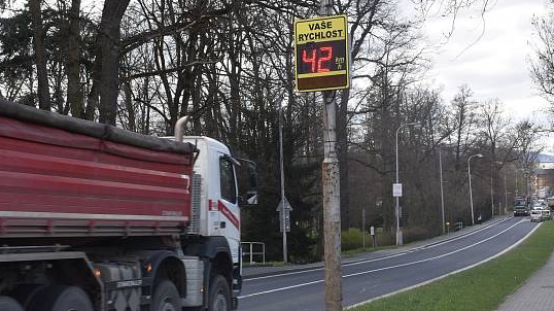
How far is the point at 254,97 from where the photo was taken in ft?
83.6

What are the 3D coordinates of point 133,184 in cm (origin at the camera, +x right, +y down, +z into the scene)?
(-166, 34, 813)

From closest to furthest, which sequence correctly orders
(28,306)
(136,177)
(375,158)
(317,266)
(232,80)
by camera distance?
(28,306), (136,177), (232,80), (317,266), (375,158)

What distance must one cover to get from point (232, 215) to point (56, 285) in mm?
4769

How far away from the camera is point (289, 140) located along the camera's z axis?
37.0 metres

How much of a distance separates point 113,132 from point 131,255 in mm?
1724

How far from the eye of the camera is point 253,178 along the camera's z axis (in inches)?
448

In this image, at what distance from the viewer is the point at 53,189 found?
660cm

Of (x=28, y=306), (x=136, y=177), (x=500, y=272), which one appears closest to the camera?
(x=28, y=306)

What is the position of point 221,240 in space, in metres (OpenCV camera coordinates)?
(-0.83, 1.29, 10.63)

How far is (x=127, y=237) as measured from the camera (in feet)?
26.9

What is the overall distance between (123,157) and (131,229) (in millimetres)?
849

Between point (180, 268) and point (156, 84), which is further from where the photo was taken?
point (156, 84)

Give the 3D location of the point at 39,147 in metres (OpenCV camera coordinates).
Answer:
(-2.17, -0.07, 6.48)

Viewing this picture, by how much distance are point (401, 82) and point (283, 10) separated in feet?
81.7

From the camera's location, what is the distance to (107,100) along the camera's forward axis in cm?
1813

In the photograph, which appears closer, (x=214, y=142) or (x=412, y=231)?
(x=214, y=142)

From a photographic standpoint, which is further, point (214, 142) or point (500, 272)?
point (500, 272)

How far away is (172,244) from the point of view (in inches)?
376

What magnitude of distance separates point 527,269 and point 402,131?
37.9 meters

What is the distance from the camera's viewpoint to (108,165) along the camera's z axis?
7641 mm

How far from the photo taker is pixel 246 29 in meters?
15.7

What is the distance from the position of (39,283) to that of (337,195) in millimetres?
4429
